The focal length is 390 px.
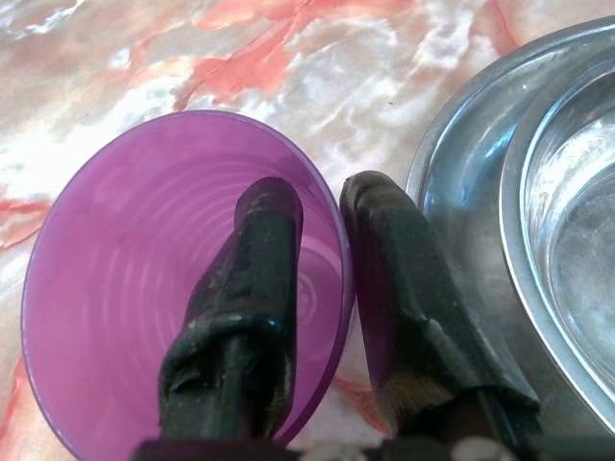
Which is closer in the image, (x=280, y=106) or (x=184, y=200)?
(x=184, y=200)

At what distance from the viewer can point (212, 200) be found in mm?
143

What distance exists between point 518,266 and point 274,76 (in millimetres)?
174

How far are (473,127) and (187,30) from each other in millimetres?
203

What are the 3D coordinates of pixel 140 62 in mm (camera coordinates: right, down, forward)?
(-109, -108, 253)

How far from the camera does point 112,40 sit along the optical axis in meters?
0.272

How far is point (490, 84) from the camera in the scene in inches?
6.28

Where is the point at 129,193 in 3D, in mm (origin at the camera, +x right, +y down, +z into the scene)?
(-58, -11, 126)

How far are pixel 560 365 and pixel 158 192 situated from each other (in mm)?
124

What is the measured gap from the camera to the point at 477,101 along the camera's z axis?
15.8cm

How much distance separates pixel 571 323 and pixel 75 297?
0.158 metres

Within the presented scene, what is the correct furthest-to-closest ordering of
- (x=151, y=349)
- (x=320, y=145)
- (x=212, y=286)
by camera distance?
(x=320, y=145), (x=151, y=349), (x=212, y=286)

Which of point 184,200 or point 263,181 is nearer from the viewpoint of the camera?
point 263,181

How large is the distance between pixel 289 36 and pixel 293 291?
21.4 cm

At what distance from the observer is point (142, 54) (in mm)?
257

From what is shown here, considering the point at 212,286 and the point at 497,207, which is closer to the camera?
the point at 212,286

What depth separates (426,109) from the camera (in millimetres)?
188

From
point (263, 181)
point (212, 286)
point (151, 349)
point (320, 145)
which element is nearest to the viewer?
point (212, 286)

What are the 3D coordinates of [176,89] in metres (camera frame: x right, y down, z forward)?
(-0.079, -0.083, 0.233)

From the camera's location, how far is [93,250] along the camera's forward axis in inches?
4.89

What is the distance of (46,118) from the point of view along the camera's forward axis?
24.3 centimetres

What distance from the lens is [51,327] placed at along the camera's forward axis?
110mm

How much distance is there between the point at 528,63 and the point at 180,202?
0.150 m
